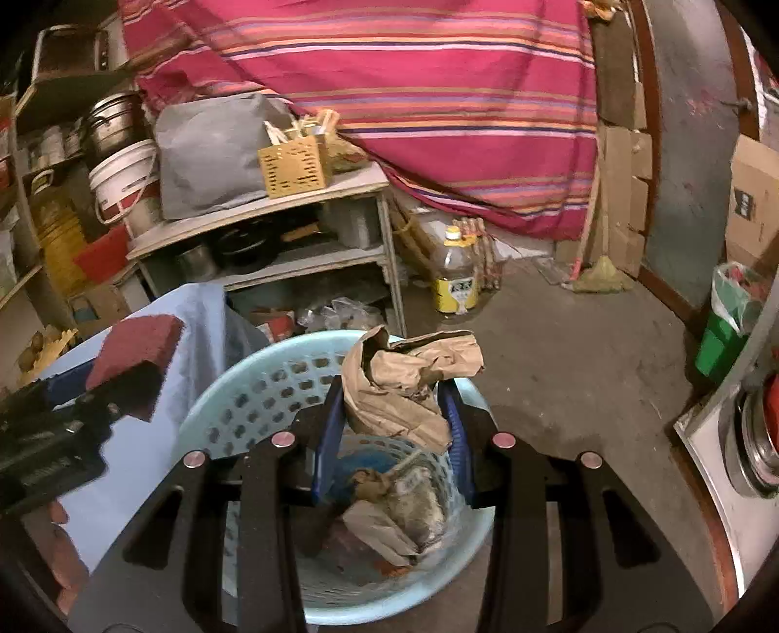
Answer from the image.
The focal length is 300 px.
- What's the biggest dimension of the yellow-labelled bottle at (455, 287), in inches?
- About 11.9 in
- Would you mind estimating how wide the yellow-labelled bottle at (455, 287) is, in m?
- About 0.136 m
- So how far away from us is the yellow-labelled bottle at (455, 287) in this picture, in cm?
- About 98.1 cm
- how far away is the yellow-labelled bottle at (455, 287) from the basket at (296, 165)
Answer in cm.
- About 62.4 cm
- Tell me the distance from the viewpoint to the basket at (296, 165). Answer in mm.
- About 618 mm
